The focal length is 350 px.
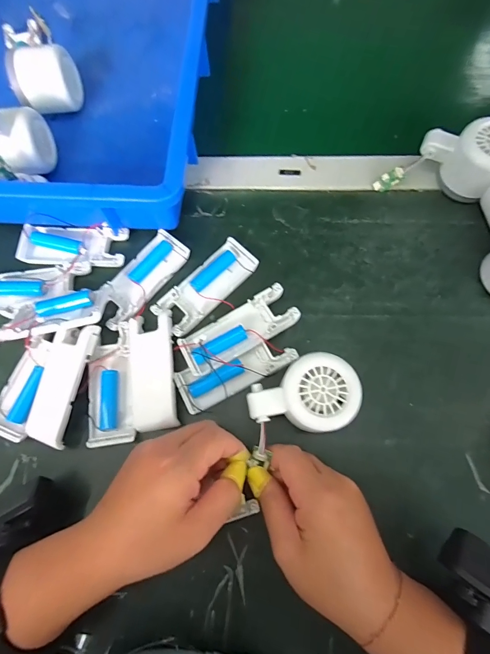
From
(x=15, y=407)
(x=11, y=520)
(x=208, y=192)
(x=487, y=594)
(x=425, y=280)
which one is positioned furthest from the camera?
(x=208, y=192)

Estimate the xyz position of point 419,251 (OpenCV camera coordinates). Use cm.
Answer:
(17.5, -7.5, 34.8)

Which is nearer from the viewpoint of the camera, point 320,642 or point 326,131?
point 320,642

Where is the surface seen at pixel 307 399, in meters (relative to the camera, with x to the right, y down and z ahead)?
(0.046, 0.054, 0.259)

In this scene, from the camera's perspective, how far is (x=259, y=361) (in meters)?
0.316

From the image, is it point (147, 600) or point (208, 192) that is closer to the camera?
point (147, 600)

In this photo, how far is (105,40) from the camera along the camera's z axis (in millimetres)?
428

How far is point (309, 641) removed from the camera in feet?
0.840

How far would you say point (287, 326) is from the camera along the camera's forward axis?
30.5 centimetres

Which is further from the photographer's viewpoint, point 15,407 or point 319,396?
point 15,407

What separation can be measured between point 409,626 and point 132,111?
51.8 cm

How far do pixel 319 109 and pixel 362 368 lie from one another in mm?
300

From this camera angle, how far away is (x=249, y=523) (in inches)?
10.97

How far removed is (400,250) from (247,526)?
291 mm

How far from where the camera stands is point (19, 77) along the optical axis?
345mm

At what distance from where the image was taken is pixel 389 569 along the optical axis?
0.229 metres

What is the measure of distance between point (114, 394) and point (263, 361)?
134 millimetres

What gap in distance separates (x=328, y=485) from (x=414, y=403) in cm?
12.7

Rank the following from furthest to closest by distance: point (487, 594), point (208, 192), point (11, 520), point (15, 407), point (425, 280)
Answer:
point (208, 192)
point (425, 280)
point (15, 407)
point (11, 520)
point (487, 594)

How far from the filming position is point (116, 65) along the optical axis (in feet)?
1.356

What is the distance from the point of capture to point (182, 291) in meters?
0.336

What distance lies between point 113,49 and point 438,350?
50.2 cm

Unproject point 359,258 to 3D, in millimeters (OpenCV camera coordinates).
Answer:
(114, -69, 348)
